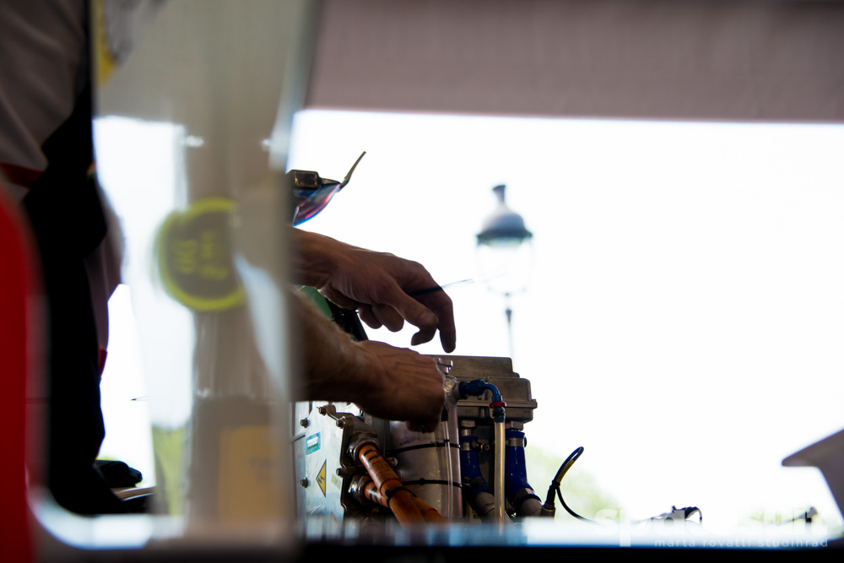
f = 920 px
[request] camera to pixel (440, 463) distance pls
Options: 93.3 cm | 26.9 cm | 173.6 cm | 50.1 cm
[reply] 93.3 cm
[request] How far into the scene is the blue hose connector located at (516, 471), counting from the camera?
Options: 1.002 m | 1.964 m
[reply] 1.002 m
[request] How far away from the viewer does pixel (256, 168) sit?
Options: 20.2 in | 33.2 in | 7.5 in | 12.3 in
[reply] 20.2 in
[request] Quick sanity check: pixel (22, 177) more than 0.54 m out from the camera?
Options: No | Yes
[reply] Yes
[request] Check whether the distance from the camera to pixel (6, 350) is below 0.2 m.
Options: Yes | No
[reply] No
